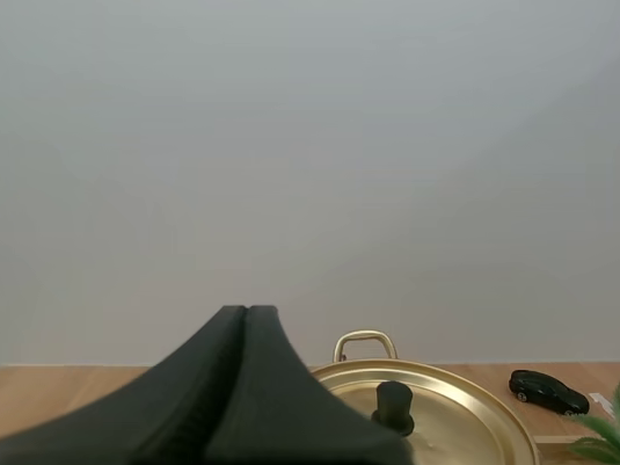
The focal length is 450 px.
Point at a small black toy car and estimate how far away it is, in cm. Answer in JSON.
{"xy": [537, 387], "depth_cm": 42.9}
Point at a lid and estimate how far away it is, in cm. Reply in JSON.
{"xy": [469, 442], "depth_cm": 28.3}
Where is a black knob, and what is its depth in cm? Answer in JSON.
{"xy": [393, 393], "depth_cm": 28.6}
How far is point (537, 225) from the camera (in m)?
0.475
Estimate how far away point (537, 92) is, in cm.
44.3
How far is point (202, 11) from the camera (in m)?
0.426
